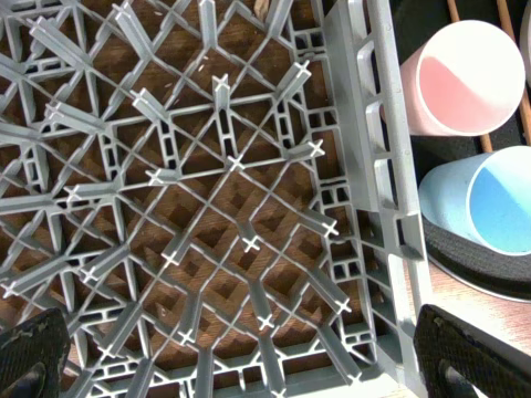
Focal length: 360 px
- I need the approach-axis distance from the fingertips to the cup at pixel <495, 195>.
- 0.196 metres.
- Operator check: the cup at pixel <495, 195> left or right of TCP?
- Right.
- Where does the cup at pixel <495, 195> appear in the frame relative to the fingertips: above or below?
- Above.
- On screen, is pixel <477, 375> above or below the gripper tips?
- Below.
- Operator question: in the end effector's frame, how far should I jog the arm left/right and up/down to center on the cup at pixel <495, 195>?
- Right: 0.208 metres, down: 0.054 metres.
